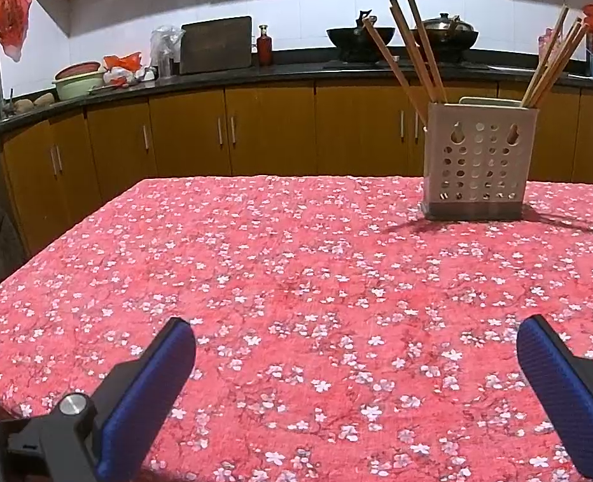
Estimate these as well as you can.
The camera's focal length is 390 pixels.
Input: Work out how far the spot at (x=561, y=210) is from the camera's viewpoint. [centimeters] Round it.
Output: 45
Input: Checking: how far is the spot at (x=513, y=336) from my camera right now (centimeters)? Round it.
Output: 26
Input: Identify whichever of the spot at (x=466, y=388) and the spot at (x=156, y=297) lies farther from the camera.
Output: spot at (x=156, y=297)
Input: Which is further into the scene, the spot at (x=332, y=262) or the spot at (x=378, y=297)?
Output: spot at (x=332, y=262)
